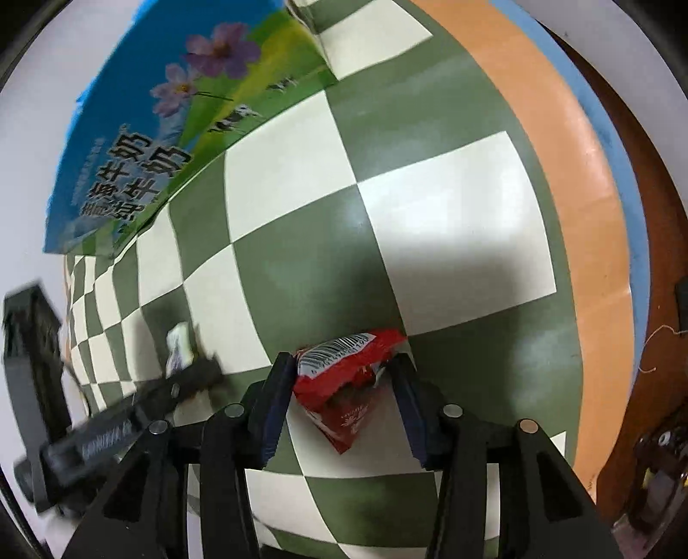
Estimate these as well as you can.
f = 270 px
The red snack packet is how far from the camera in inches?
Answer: 3.8 inches.
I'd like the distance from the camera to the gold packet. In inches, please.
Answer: No gold packet in view.
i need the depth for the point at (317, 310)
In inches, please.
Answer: 4.9 inches.
